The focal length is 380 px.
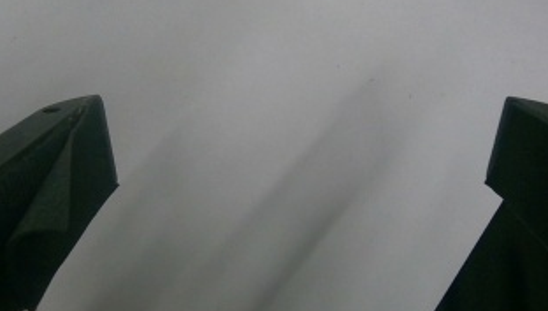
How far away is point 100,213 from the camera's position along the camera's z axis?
4.51 inches

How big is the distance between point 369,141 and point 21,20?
116 millimetres

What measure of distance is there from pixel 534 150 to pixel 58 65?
0.123 meters

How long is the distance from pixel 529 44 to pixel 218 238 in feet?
0.490

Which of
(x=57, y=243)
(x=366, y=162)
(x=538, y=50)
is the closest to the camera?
(x=57, y=243)

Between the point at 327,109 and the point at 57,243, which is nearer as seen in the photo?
the point at 57,243

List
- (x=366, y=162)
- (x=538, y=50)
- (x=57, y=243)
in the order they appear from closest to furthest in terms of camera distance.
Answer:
(x=57, y=243)
(x=366, y=162)
(x=538, y=50)

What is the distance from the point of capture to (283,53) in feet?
0.425

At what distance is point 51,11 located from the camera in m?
0.112

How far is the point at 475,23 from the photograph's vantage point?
14.9cm

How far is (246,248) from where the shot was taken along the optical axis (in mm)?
124

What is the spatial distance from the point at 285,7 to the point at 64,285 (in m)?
0.110

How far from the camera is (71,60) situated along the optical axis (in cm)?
11.3

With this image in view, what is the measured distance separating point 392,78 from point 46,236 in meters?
0.118

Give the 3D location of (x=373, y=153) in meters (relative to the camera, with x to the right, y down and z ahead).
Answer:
(0.036, -0.001, 0.136)

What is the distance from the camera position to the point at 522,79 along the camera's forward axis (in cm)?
15.4

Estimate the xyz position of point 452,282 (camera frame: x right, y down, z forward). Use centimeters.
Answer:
(6.7, 4.7, 14.3)

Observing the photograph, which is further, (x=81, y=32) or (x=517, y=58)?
(x=517, y=58)

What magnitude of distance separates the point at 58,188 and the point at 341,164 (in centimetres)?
8.9

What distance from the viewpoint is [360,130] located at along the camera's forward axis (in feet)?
0.444

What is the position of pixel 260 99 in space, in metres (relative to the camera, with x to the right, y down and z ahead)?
(-0.004, -0.019, 0.127)

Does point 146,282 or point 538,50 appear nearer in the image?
point 146,282

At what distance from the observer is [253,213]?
125mm
